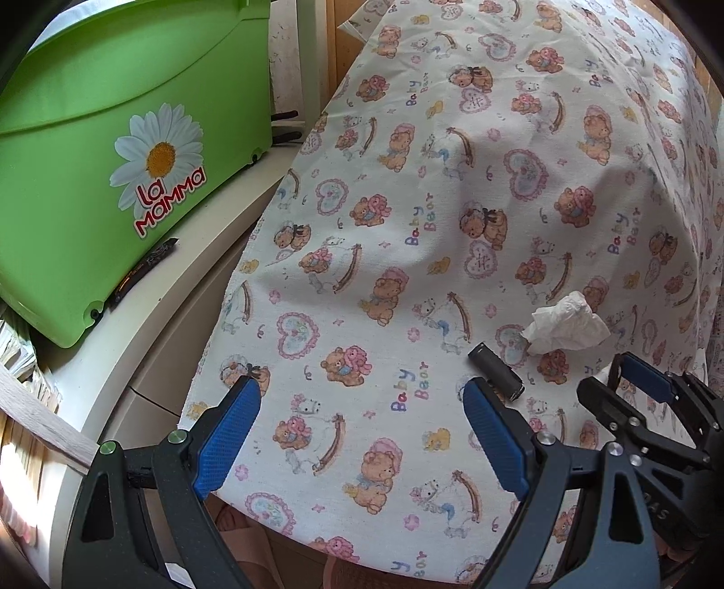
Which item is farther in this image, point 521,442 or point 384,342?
point 384,342

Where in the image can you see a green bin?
(113, 159)

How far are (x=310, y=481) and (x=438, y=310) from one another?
151mm

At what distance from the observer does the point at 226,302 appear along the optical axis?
215 mm

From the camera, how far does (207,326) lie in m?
0.276

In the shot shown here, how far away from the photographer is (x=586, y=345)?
16.7 centimetres

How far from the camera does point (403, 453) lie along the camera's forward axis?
0.505ft

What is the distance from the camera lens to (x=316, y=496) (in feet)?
0.448

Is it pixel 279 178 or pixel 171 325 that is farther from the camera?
pixel 279 178

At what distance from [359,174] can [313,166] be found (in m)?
0.056

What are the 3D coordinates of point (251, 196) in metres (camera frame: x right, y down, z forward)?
(-0.126, -0.123, 0.289)

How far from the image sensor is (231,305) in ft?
0.666

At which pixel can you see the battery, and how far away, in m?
[496,369], 0.176 m

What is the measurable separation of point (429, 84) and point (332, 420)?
0.274m

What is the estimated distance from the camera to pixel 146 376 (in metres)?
0.202

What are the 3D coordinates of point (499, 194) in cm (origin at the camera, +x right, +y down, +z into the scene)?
(9.6, -7.4, 16.5)

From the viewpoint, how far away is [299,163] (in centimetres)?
24.8

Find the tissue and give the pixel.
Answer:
(568, 329)

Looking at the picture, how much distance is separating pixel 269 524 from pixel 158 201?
289mm

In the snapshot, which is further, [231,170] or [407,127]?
[231,170]
